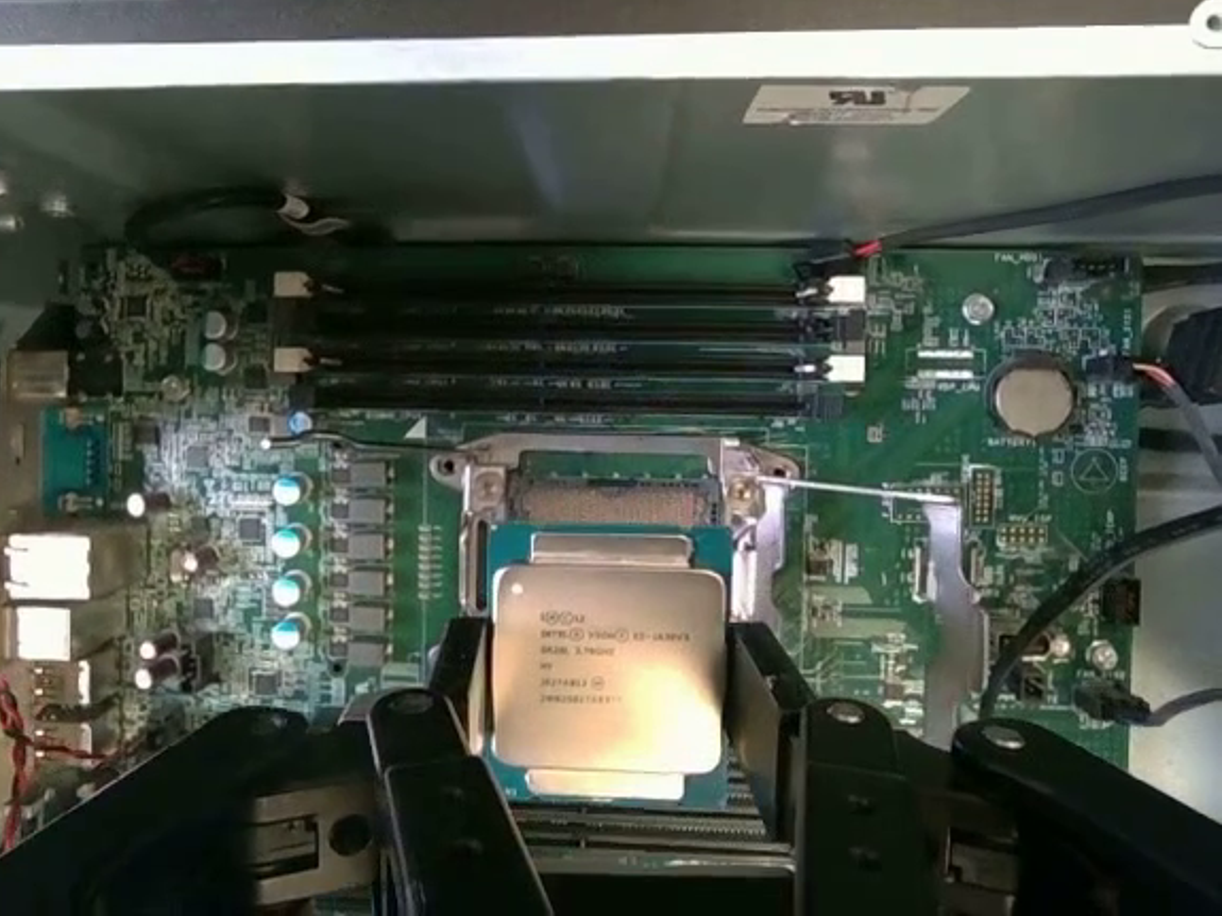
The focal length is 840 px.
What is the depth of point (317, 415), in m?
0.244
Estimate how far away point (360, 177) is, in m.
0.181
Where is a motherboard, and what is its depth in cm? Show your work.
Position in the image: (294, 421)
Edges: (41, 500), (1133, 486)
Span in pixels = sqrt((1133 - 41)**2 + (500 - 486)**2) = 1092 px
Physical span ~ 30.7 cm
Depth = focal length * physical span / span in pixels = 840 * 30.7 / 1092 = 23.6 cm
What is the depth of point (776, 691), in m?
0.119
